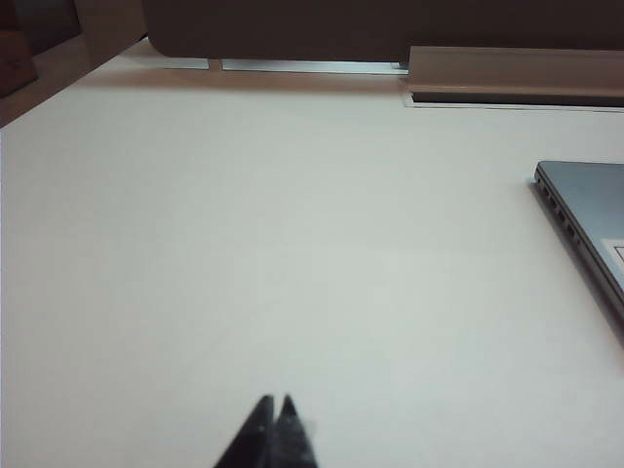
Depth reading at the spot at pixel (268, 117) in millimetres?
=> Roughly 596 millimetres
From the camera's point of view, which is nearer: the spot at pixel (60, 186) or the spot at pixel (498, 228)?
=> The spot at pixel (498, 228)
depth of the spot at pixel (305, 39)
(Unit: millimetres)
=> Roughly 720 millimetres
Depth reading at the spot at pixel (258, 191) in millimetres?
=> Roughly 433 millimetres
